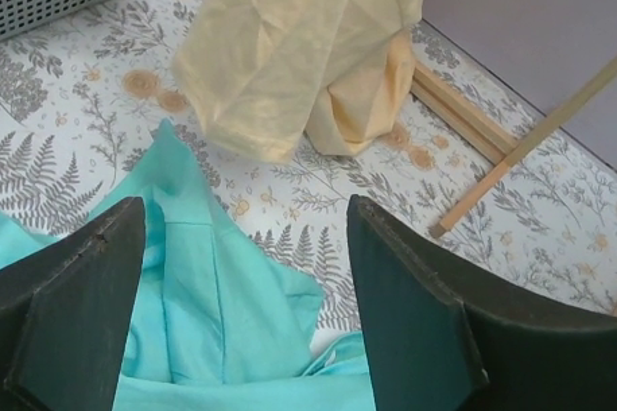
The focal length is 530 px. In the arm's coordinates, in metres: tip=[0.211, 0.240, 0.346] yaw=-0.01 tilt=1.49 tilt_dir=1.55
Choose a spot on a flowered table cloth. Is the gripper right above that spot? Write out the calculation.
Flowered table cloth: pixel (30, 127)
Where the gripper would land: (186, 390)
Gap right in the picture: about -0.171 m
Gap up in the picture: about 0.244 m
Picture right, in the arm's axes = (cos(yaw), sin(yaw)) = (cos(-0.01), sin(-0.01)) = (1.000, -0.010)
Picture up, in the arm's axes = (-sin(yaw), cos(yaw)) = (0.010, 1.000)
Move = gap right * picture right + gap up * picture up = -0.171 * (1.000, -0.010) + 0.244 * (0.010, 1.000) = (-0.169, 0.246) m
Target = tip + move = (0.211, 0.240) + (-0.169, 0.246) = (0.042, 0.486) m
Length of the move = sqrt((-0.169)^2 + 0.246^2) = 0.298 m
Lined up (within 0.02 m)? 0.298 >= 0.02, so no
